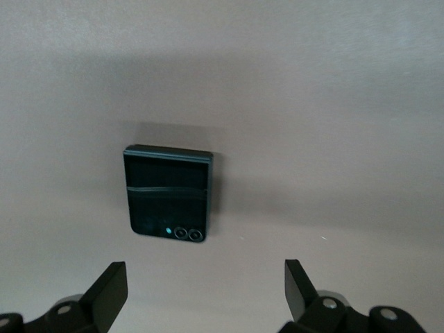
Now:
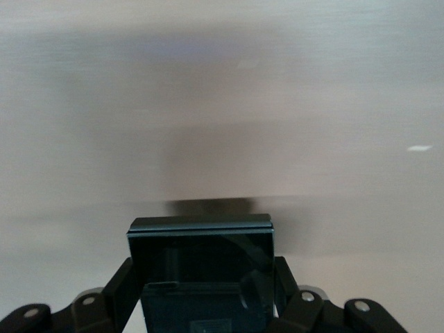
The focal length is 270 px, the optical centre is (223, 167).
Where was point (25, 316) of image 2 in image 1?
on the gripper
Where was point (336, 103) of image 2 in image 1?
out of view
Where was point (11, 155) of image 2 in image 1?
[284, 99]
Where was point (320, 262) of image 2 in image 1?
out of view
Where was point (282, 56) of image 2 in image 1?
out of view
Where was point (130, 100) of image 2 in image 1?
[401, 66]
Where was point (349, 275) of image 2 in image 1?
out of view
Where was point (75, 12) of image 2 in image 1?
out of view
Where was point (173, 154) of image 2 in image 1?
[415, 112]
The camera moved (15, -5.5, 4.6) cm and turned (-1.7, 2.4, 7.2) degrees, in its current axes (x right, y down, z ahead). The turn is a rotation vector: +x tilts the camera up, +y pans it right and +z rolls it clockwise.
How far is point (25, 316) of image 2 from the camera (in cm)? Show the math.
Same point in image 1: it moves with the camera, so can't triangulate
Depth ≈ 9.7 cm
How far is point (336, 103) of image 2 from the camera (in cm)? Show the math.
Same point in image 1: out of view, so can't triangulate
Depth ≈ 13.3 cm
